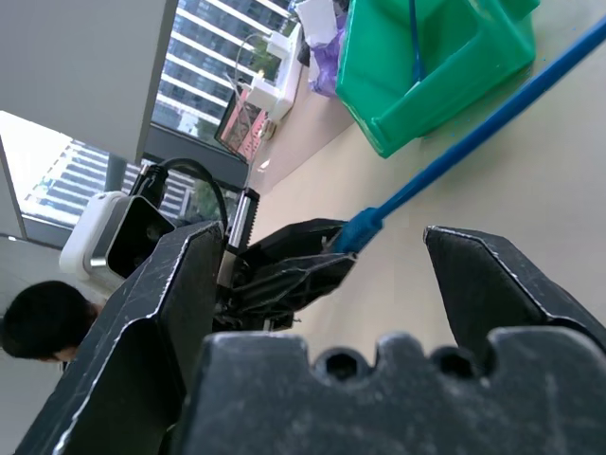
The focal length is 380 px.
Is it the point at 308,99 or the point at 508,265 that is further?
the point at 308,99

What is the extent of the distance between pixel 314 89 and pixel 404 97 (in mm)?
219

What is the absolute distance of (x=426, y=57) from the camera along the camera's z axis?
0.298 metres

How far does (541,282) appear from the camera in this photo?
66 millimetres

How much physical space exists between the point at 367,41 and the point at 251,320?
237 millimetres

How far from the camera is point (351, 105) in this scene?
26.9 centimetres

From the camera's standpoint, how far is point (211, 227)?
0.317ft

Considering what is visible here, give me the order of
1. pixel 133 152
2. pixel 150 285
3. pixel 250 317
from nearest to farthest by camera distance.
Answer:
pixel 150 285 → pixel 250 317 → pixel 133 152

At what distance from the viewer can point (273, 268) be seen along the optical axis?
0.568ft

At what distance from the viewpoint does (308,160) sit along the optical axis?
570 millimetres

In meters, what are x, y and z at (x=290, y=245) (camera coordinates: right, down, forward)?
(-0.003, 0.008, 0.175)

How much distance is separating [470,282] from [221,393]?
0.060 m

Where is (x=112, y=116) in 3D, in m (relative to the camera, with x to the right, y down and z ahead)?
(-0.502, -0.302, 1.006)

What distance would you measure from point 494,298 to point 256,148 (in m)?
0.977

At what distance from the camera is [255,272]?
0.185 meters

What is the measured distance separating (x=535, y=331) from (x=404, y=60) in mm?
303

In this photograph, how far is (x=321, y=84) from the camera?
425 mm

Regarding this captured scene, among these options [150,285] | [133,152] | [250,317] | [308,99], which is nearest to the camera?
[150,285]

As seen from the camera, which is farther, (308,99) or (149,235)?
(308,99)

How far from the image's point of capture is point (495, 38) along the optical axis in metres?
0.197

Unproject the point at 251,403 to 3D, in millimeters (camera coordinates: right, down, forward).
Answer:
(-5, 20, 43)

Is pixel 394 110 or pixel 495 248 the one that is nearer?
pixel 495 248
